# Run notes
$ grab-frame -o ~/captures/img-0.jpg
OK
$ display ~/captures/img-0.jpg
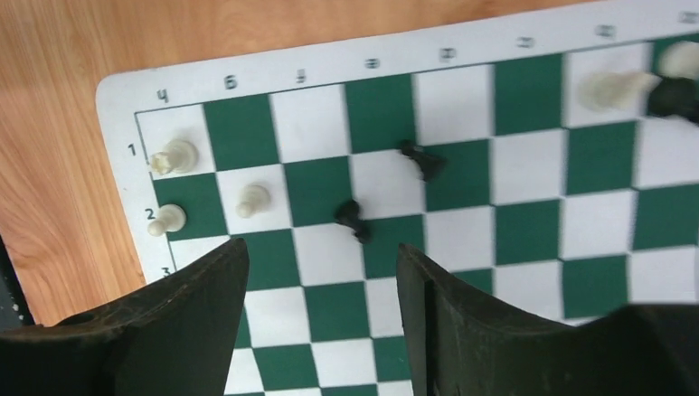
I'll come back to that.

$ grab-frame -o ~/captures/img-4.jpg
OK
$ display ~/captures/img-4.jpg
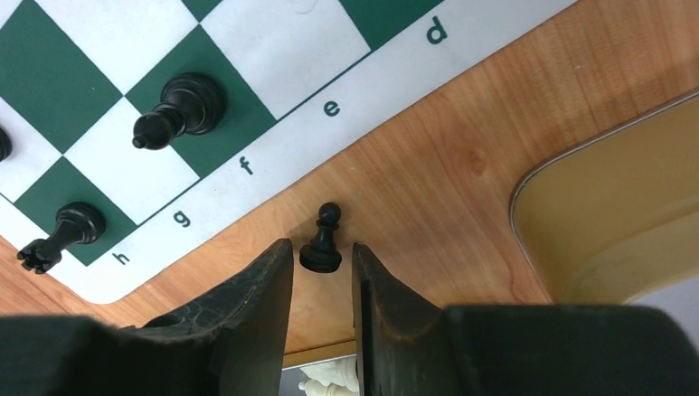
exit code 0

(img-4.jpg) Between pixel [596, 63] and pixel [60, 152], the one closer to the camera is pixel [596, 63].
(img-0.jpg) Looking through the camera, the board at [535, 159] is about 8.1 inches away.
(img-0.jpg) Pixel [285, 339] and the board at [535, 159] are 7.0 inches apart.
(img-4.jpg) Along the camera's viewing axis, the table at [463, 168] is 5.2 inches out.
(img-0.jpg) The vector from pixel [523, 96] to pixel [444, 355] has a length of 6.2 inches.
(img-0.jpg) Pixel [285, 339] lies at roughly 9.4 inches from the camera.
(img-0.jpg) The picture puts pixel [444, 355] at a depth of 3.2 inches.
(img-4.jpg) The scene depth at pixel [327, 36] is 4.5 inches.
